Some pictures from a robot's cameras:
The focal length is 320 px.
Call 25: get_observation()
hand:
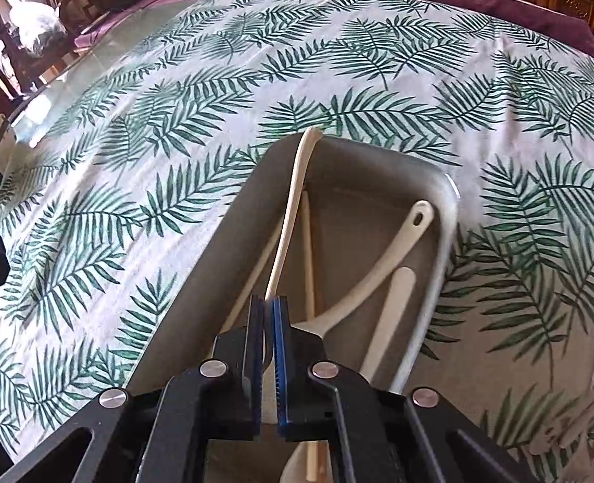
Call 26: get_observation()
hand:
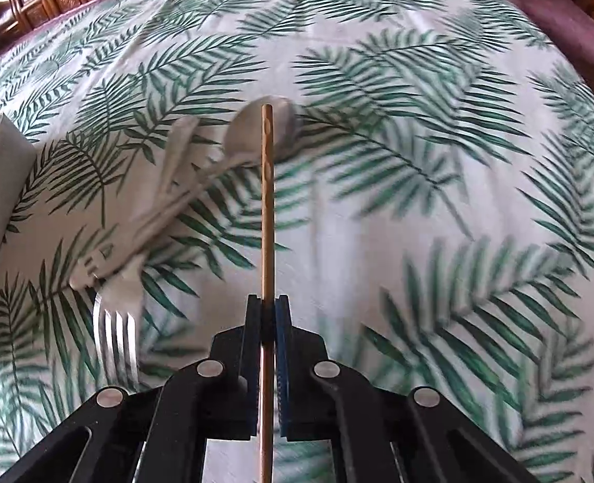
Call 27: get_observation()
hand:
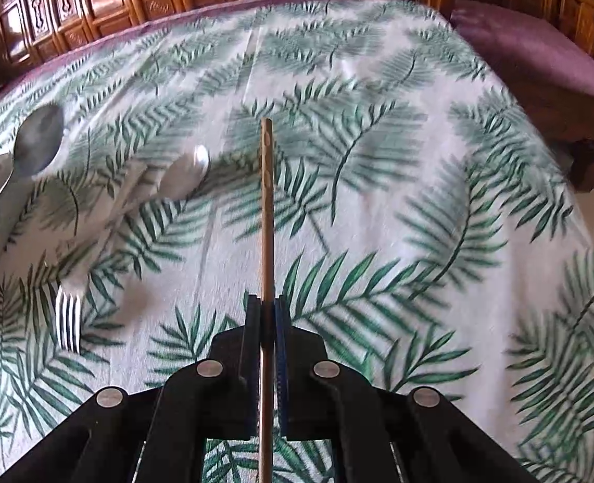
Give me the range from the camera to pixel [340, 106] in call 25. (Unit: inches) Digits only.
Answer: 11.3
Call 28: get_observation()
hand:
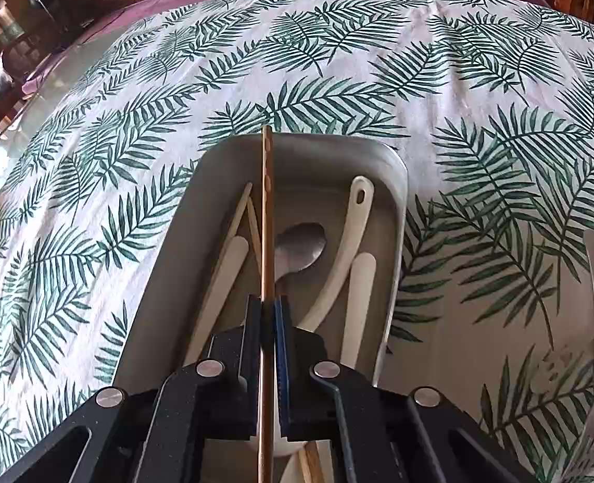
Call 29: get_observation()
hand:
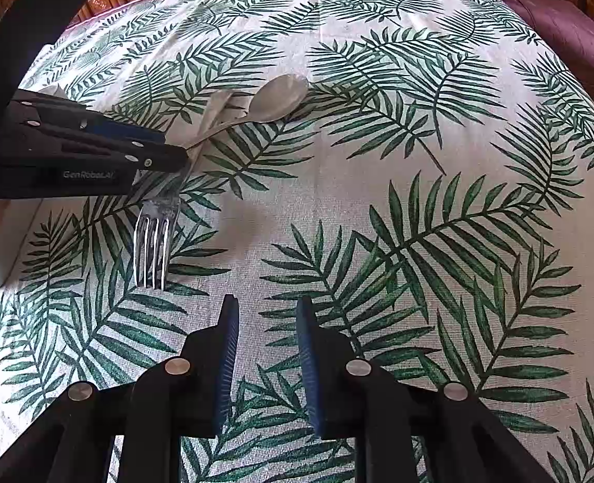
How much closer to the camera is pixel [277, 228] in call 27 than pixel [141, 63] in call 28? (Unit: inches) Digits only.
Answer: 7.5
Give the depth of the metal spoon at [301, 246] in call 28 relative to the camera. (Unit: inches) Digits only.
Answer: 8.1
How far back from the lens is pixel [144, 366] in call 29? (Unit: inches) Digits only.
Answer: 5.7
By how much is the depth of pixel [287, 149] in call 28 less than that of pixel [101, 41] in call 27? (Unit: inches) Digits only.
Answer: 30.3
